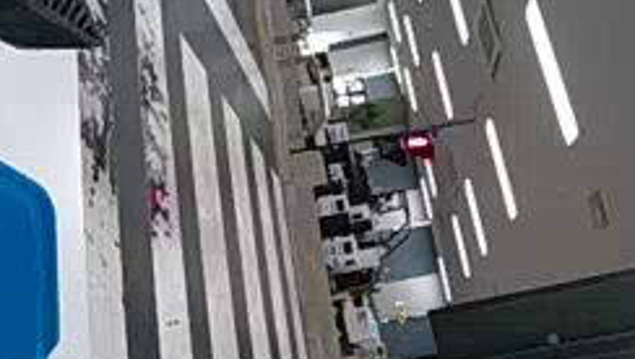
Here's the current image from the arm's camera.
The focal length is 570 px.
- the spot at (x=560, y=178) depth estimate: 4.89 m
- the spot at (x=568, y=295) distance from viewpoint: 1.58 m
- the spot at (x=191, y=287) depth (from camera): 3.06 m
